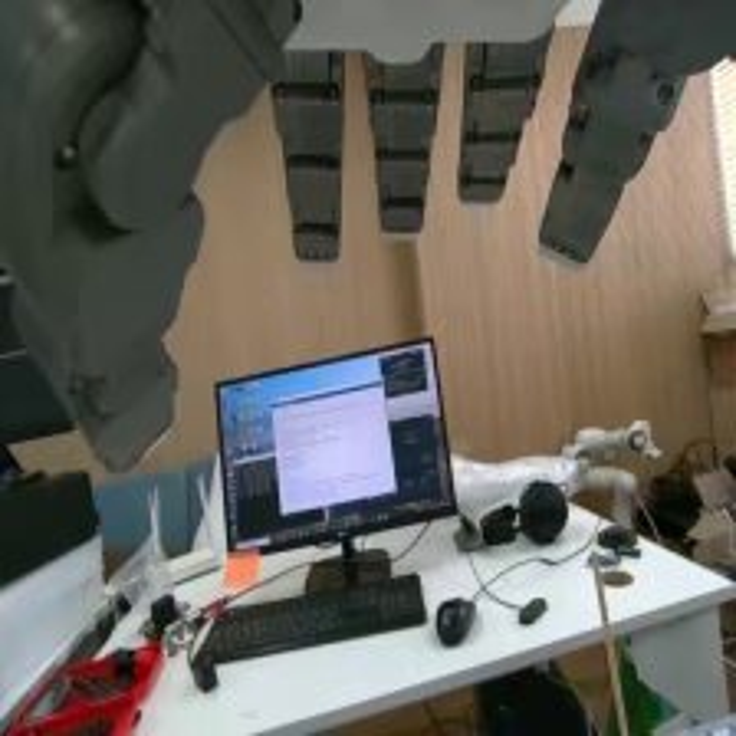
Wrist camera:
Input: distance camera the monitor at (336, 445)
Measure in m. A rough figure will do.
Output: 1.07 metres
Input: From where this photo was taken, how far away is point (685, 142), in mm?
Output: 2977 millimetres
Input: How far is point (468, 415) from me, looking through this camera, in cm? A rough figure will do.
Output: 264 centimetres
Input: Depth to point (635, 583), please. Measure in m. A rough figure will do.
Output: 0.82 metres
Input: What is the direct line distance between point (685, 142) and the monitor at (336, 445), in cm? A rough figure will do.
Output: 316 centimetres
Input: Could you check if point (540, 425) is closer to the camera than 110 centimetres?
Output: no
